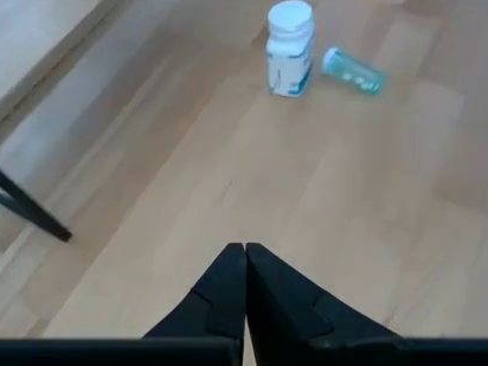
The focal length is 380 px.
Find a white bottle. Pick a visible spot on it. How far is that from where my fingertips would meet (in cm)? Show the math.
Where the fingertips would meet: pixel (241, 264), depth: about 11.0 cm
White bottle: pixel (290, 15), depth: about 34.7 cm
Forward = object depth - fingertip depth = 34.7 - 11.0 = 23.7 cm
Right of the fingertips: about 6.7 cm
Down from the fingertips: about -18.5 cm
Straight-line distance = sqrt(forward^2 + right^2 + down^2) = sqrt(23.7^2 + 6.7^2 + (-18.5)^2) = 30.8 cm
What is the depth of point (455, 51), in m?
0.395
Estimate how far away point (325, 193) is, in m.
0.342
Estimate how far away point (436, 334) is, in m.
0.268
